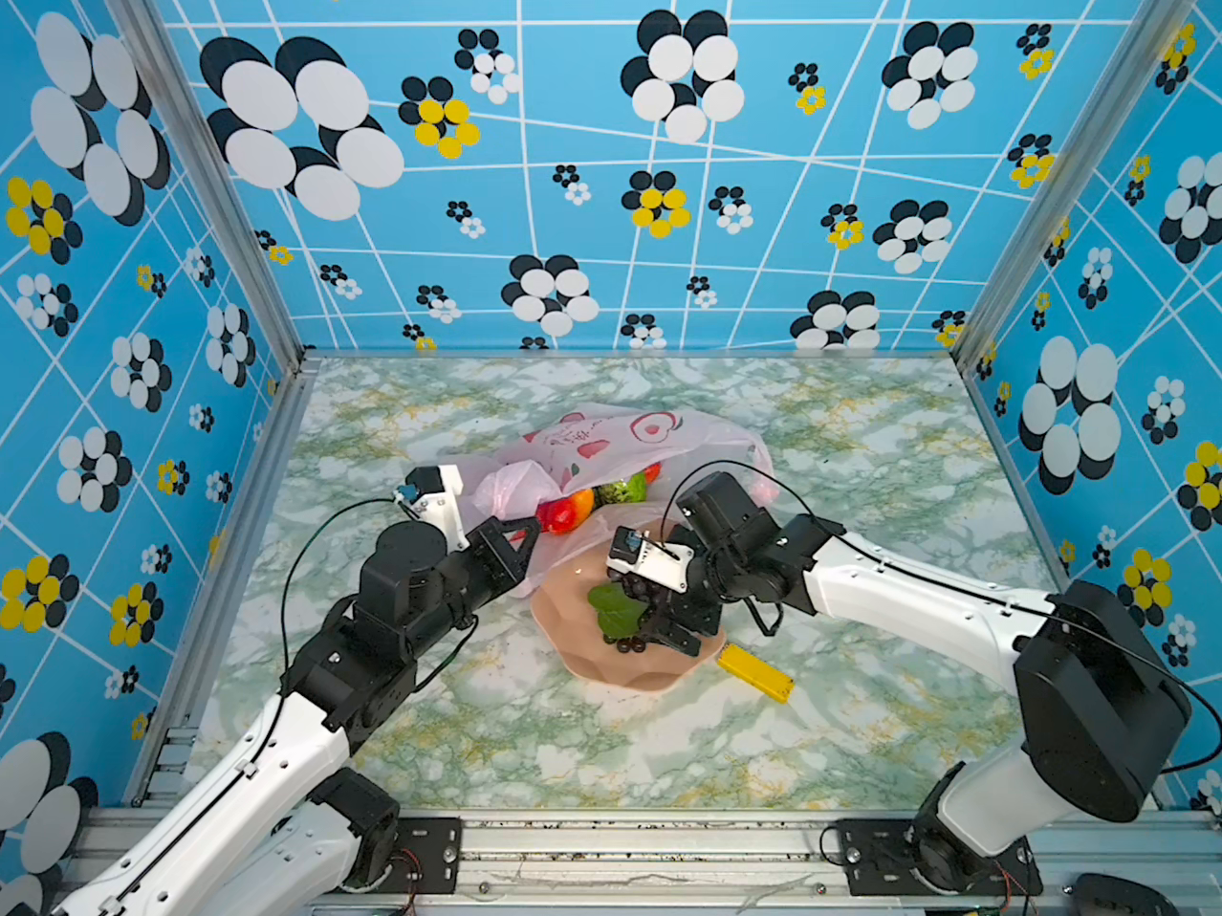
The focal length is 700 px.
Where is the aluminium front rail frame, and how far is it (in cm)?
(1143, 882), 71.6 cm
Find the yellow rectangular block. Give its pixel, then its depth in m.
(766, 678), 0.868 m
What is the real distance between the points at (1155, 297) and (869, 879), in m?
0.750
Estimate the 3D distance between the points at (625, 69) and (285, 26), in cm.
42.2
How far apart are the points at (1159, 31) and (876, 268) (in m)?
0.425
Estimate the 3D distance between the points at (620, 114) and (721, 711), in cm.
77.5
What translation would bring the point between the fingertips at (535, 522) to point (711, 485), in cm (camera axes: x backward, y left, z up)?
6.8, -17.6, 4.7
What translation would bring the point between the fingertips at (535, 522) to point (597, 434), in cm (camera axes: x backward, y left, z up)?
-17.6, -6.9, 9.0
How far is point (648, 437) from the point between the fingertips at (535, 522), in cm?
22.0
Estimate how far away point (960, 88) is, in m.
0.909
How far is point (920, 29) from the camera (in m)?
0.861
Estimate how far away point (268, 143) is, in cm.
96.7
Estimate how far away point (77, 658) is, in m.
0.760
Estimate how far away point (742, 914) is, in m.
0.724
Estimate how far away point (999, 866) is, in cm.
74.1
